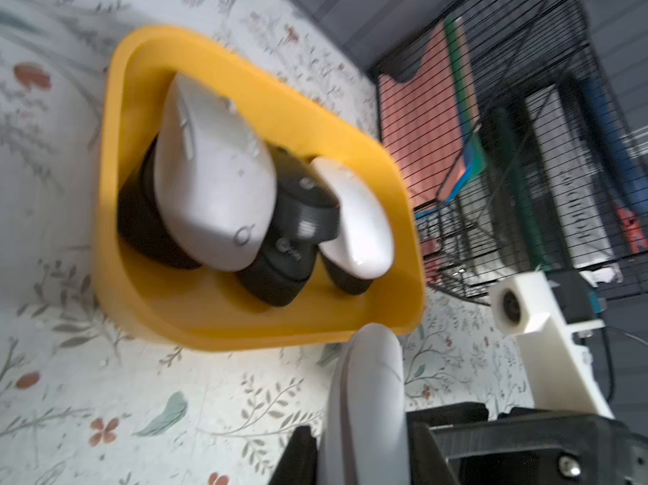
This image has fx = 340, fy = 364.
viewer distance to the white mouse at (x=214, y=178) ... 167 millimetres
longest side of the white mouse at (x=214, y=178) ... 91 millimetres
